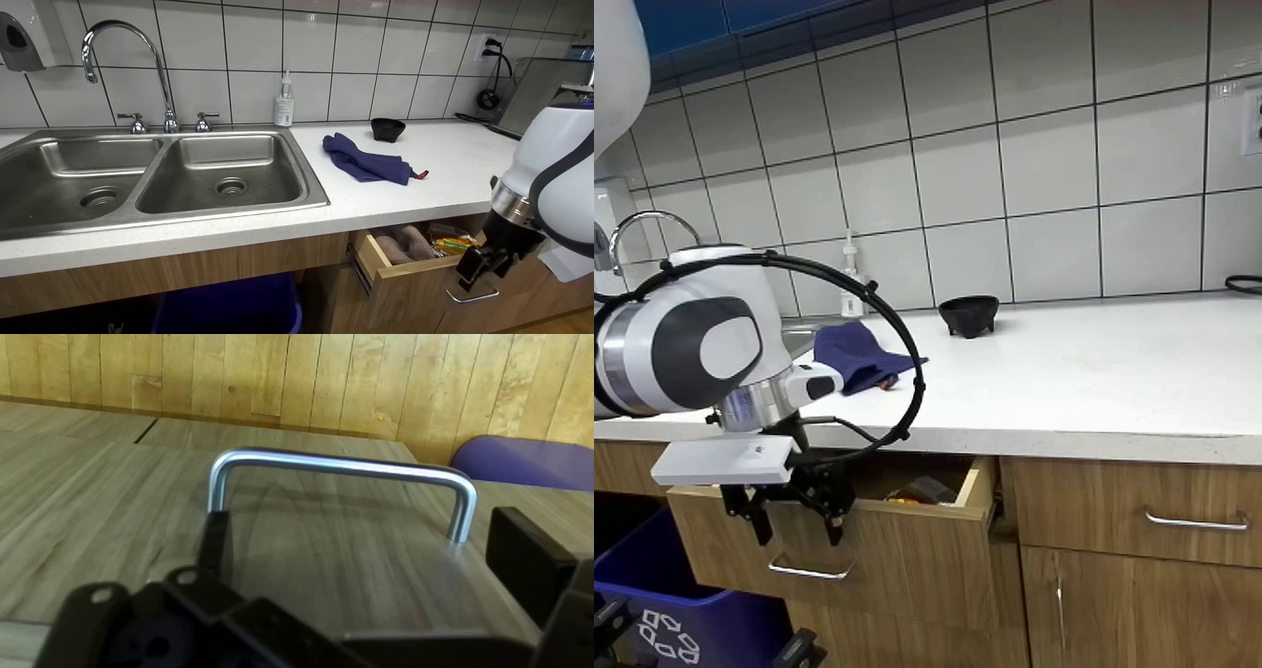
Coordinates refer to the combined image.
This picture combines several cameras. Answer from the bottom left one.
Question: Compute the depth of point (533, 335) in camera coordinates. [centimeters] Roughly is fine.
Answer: 88 centimeters

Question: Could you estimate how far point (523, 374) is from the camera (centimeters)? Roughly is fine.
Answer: 90 centimeters

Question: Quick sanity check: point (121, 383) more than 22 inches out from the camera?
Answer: Yes

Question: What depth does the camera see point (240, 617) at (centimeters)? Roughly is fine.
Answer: 9 centimeters

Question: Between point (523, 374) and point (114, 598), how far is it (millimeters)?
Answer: 959 millimeters

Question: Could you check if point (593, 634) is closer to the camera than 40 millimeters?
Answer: No

